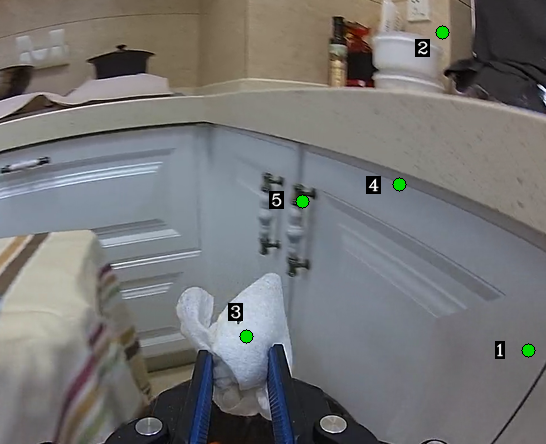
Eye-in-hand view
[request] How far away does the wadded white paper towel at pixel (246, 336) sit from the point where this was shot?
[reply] 11.3cm
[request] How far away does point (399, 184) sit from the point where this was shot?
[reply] 27.4cm
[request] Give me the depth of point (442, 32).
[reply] 73.4cm
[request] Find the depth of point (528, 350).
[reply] 16.7cm
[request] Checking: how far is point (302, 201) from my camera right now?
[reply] 39.5cm
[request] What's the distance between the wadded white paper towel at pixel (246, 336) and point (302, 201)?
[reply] 29.2cm
